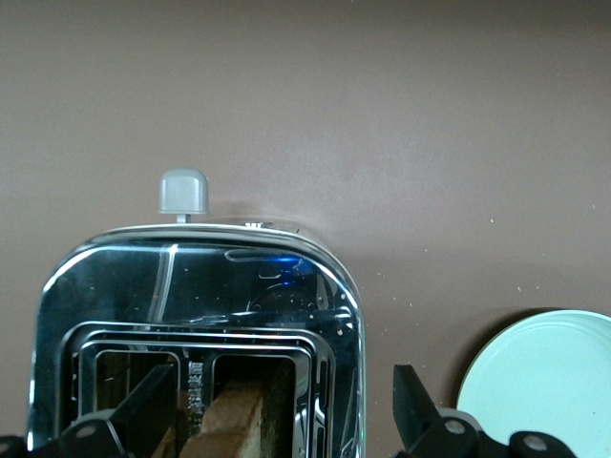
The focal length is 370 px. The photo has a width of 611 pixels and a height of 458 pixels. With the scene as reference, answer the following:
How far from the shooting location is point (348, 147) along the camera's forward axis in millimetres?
345

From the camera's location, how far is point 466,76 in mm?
345

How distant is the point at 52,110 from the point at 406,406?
38.4 centimetres

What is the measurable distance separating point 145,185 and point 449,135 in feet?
0.944

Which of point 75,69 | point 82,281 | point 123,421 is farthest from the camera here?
point 75,69

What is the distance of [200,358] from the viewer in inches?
6.41

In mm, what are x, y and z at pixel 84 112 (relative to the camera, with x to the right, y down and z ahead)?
(-207, -112, 339)

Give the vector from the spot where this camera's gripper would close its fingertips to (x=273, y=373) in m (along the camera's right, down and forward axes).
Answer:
(-0.007, 0.006, 0.015)

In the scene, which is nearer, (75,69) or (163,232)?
(163,232)

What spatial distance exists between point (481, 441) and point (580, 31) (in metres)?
0.406

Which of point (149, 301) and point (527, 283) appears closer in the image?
point (149, 301)

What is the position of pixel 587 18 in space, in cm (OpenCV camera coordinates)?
(26.2, -20.1, 34.6)

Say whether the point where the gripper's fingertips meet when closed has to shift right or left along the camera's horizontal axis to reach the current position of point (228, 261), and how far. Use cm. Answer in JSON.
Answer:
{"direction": "left", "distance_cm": 2.5}

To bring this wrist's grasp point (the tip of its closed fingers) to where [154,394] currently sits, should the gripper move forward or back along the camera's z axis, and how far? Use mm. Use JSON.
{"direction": "back", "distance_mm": 34}

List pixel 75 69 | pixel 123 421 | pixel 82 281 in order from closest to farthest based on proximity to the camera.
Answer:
pixel 123 421, pixel 82 281, pixel 75 69

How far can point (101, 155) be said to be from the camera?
1.117 ft

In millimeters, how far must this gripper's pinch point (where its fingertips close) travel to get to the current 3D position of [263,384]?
18

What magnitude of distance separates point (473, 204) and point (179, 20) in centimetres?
32.2

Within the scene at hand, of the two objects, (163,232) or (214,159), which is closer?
(163,232)

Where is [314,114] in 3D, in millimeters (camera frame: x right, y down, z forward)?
(6, -111, 343)

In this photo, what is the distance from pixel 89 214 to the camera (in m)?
0.342

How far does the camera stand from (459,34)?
34.4cm

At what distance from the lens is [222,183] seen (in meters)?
0.344

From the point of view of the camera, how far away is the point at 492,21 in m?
0.344

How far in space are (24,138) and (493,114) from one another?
0.437 m

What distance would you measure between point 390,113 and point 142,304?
0.278 m

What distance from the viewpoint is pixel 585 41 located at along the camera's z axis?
34.6cm
